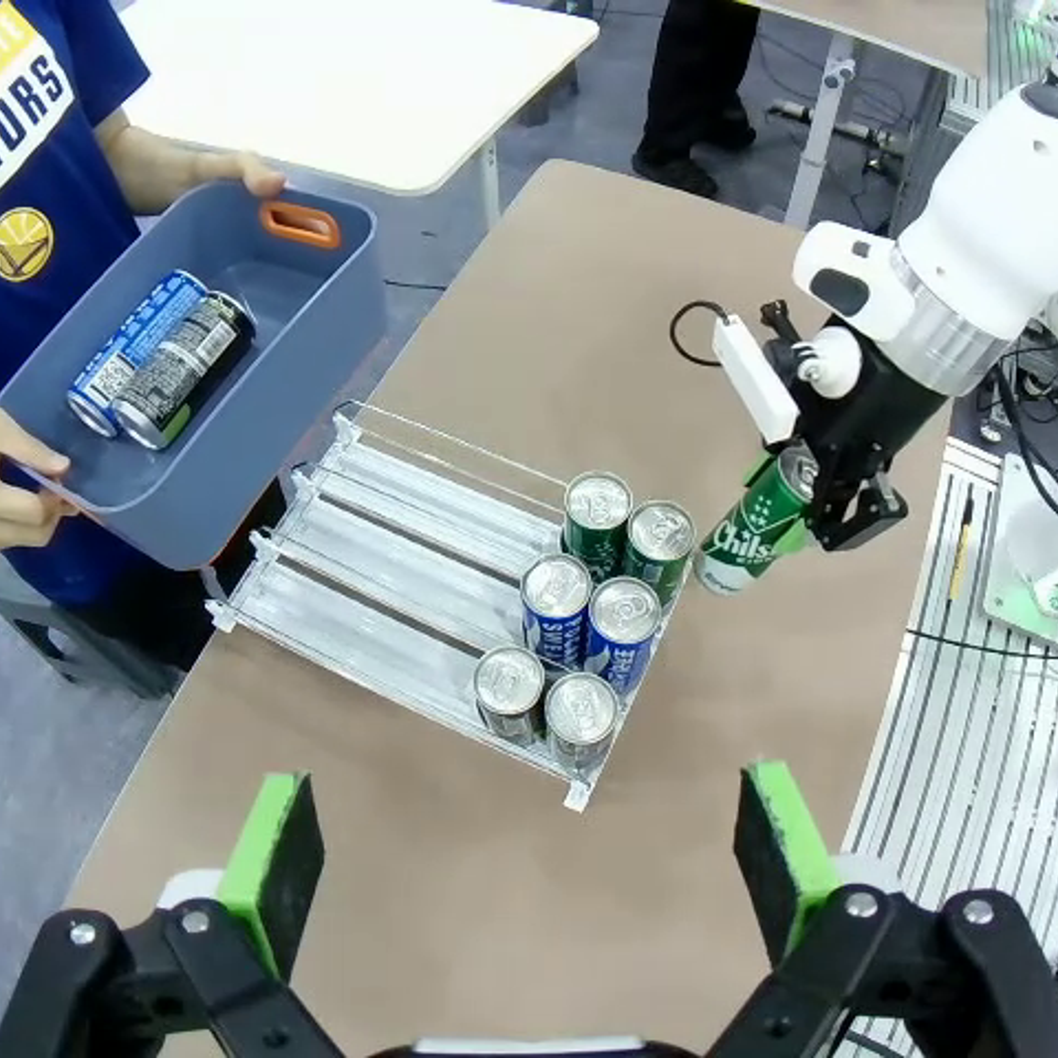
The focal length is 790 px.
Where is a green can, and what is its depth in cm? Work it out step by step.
Pixel: (763, 527)
Edges: (739, 503), (797, 550)
Span in the image = √((797 − 739)² + (550 − 503)²) = 75 px
Real span ≈ 5.4 cm
Distance = focal length × real span / span in the image = 790 × 5.4 / 75 = 56.9 cm
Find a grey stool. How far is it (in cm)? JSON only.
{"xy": [102, 660], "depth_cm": 147.4}
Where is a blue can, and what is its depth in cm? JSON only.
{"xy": [126, 351], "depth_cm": 51.9}
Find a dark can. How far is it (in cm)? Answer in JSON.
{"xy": [206, 347], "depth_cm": 53.7}
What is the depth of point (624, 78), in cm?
265.0
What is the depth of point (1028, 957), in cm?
7.9
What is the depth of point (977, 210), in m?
0.323
